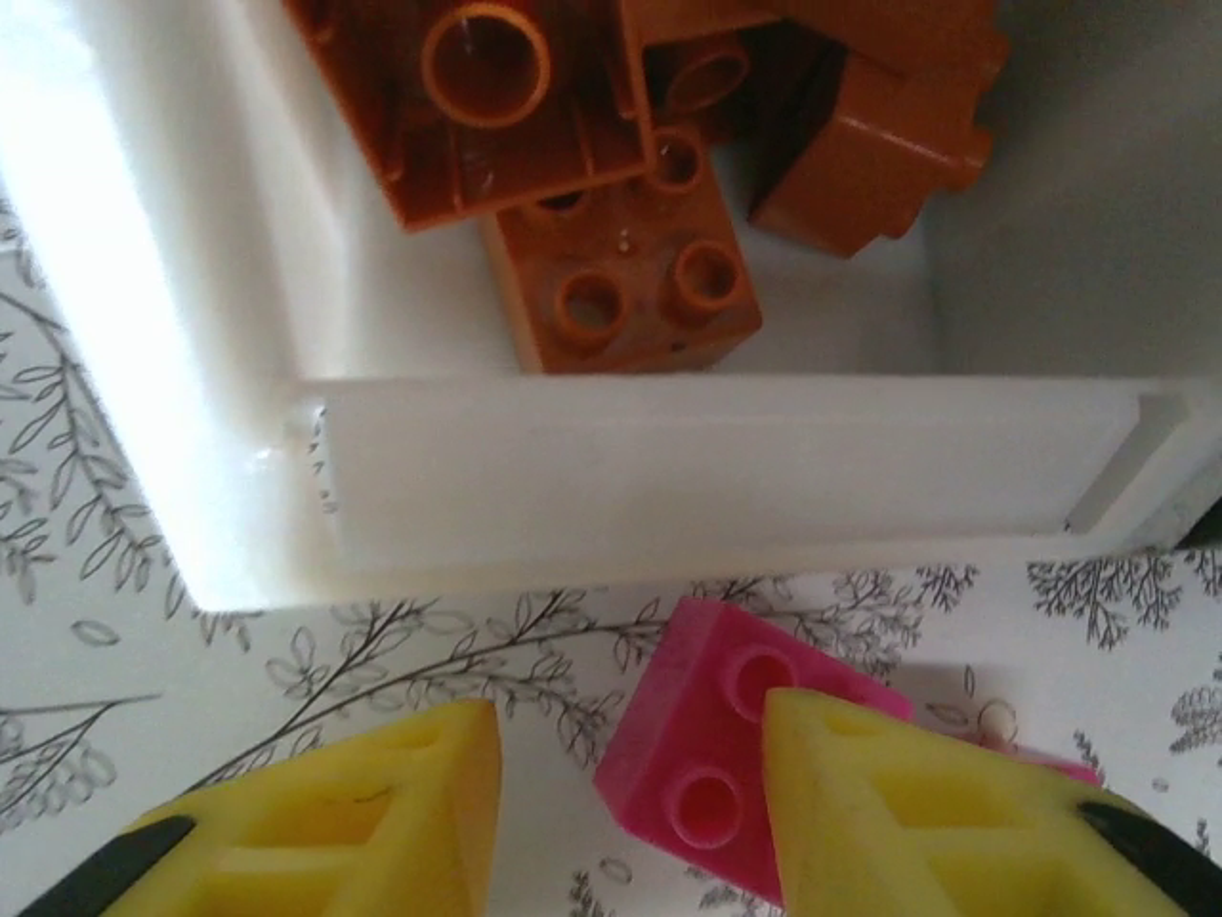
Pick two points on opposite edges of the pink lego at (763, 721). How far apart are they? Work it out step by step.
Actual size ≈ 3.2 cm
Edges: (693, 864), (804, 641)
Size in pixels = √((804 − 693)² + (864 − 641)²) = 249 px
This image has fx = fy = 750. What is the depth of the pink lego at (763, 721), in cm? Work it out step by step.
Distance = focal length × actual size / size in pixels = 750 × 3.2 / 249 = 9.6 cm
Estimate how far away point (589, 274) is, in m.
0.094
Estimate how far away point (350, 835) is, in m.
0.072
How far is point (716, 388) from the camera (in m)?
0.073
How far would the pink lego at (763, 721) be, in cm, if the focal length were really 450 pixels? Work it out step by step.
Distance = focal length × actual size / size in pixels = 450 × 3.2 / 249 = 5.8 cm
